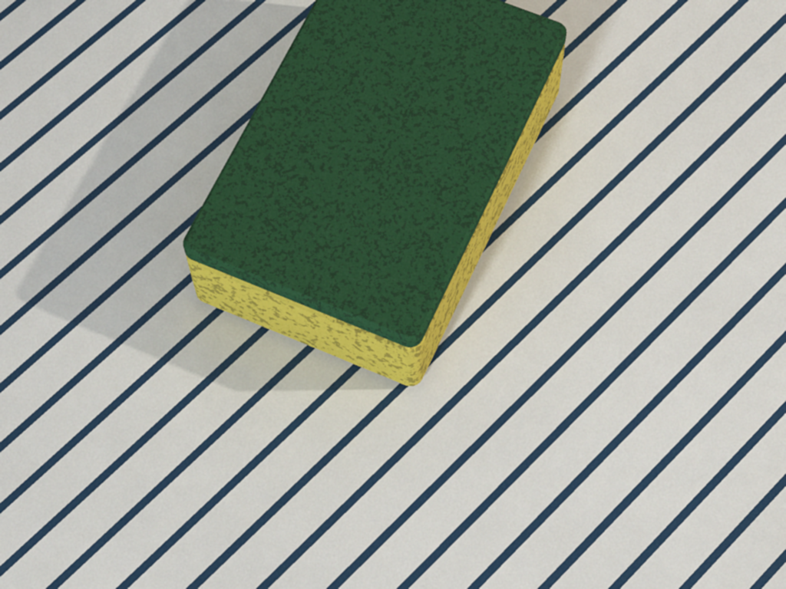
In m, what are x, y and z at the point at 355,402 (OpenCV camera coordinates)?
(-0.010, 0.030, 0.503)

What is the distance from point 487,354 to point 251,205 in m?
0.079

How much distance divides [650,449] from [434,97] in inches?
4.49

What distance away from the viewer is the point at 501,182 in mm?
503

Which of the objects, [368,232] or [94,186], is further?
[94,186]

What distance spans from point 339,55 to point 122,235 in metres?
0.083

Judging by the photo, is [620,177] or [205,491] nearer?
[205,491]

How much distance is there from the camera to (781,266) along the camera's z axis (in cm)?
51.8

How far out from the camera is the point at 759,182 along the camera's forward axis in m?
0.530

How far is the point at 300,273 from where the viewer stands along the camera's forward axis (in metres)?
0.481

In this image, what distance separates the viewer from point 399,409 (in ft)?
1.645

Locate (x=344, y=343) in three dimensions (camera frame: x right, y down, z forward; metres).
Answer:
(-0.013, 0.013, 0.494)

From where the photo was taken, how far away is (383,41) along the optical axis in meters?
0.511

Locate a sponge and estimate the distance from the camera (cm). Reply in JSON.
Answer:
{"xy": [376, 174], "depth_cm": 49.3}

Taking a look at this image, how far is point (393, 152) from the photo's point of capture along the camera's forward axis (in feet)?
1.628

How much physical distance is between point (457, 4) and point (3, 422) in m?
0.174

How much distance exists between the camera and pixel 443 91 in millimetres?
504
